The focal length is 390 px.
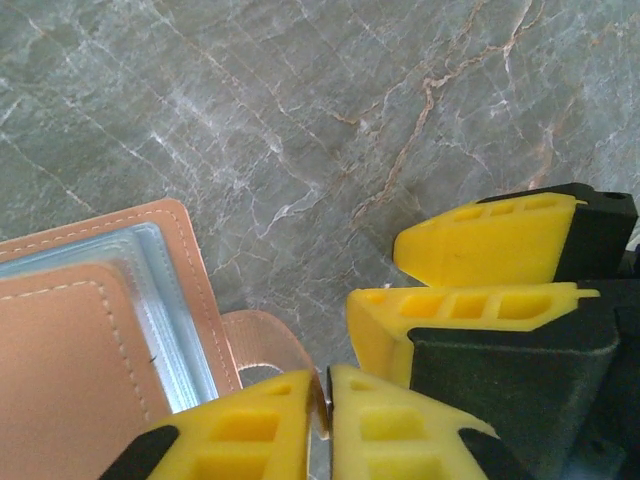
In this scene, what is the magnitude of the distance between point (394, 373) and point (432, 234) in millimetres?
70

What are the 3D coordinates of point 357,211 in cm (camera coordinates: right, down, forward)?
(1.6, -1.1, 14.8)

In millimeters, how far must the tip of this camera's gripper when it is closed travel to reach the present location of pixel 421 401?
29

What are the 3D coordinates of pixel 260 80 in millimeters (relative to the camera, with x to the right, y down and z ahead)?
(-17, -50, 122)

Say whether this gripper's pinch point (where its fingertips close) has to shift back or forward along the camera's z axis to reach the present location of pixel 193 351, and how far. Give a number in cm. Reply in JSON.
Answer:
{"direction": "forward", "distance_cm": 2.2}

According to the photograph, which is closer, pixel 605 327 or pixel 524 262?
pixel 605 327

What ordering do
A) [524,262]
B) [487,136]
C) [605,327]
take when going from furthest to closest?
[487,136] → [524,262] → [605,327]

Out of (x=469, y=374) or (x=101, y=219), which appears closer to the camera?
(x=469, y=374)

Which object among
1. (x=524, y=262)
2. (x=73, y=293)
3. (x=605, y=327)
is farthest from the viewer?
(x=524, y=262)

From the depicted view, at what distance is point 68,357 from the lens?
0.094 meters

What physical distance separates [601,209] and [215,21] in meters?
0.129

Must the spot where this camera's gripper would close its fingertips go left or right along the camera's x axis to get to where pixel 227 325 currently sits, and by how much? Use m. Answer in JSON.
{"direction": "left", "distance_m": 0.030}

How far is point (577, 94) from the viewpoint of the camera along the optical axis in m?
0.200

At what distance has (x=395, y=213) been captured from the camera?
0.514 ft

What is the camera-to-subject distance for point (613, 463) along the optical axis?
0.079 meters

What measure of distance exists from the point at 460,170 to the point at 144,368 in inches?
5.59

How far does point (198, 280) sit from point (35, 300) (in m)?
0.040

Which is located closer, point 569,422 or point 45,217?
point 569,422

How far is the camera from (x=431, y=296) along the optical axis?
103mm

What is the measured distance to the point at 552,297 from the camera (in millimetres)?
85

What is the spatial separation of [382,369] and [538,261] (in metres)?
0.073

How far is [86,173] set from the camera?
0.342 feet

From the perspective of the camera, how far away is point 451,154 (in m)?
0.165

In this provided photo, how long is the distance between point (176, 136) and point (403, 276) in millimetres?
103

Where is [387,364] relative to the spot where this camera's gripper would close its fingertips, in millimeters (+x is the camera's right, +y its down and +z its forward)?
(16, -5, 2)

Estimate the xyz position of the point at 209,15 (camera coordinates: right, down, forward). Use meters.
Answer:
(-0.030, -0.064, 0.111)

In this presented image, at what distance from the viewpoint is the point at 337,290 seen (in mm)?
150
